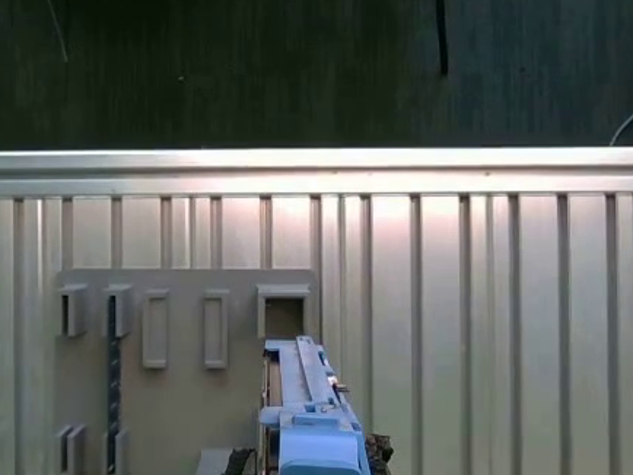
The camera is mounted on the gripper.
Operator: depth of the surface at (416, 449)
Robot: 46.8 cm
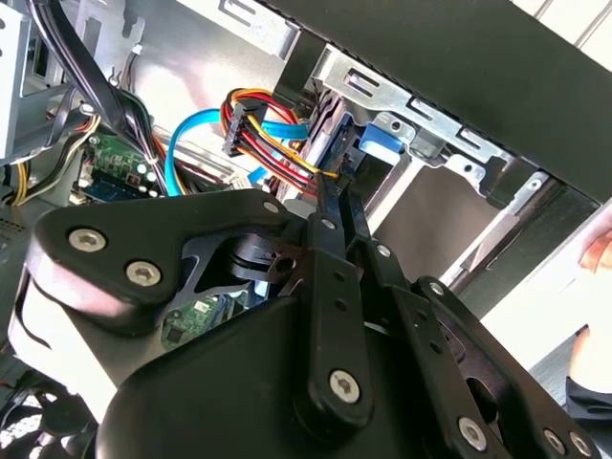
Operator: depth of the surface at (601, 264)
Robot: 33.3 cm
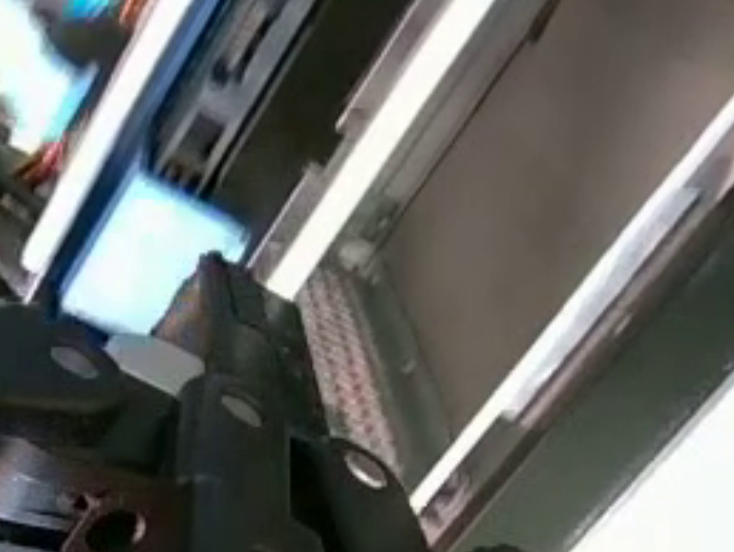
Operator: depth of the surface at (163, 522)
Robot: 9.6 cm
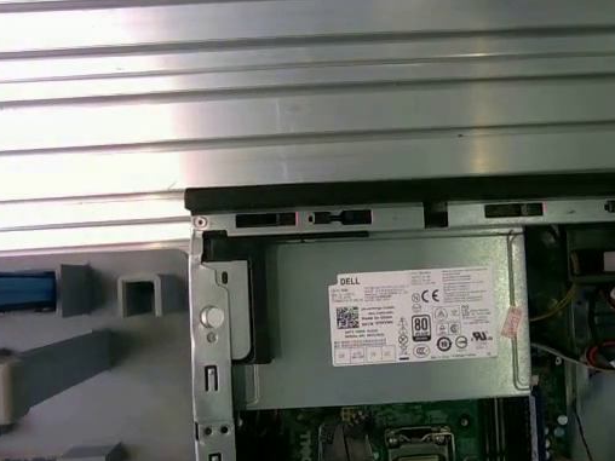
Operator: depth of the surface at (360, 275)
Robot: 22.0 cm
